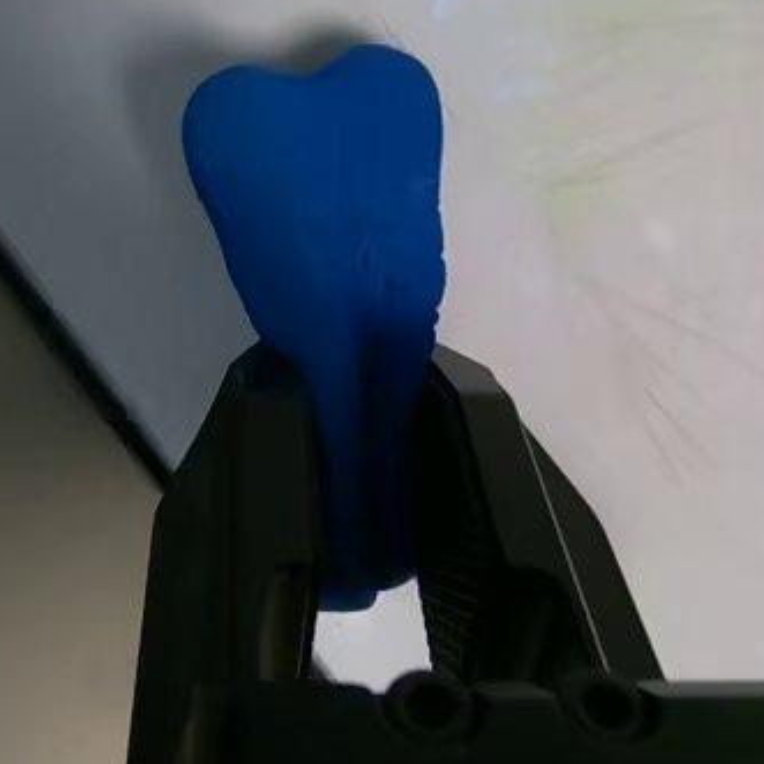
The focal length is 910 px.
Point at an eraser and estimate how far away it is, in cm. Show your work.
Location: (328, 218)
Opposite edges: (303, 71), (386, 586)
Span in pixels = √((386 - 303)² + (586 - 71)²) = 522 px
True span ≈ 6.8 cm
Distance from the camera = focal length · true span / span in pixels = 910 · 6.8 / 522 = 11.9 cm
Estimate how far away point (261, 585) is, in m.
0.083
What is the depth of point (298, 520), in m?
0.090
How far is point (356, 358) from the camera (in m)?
0.117
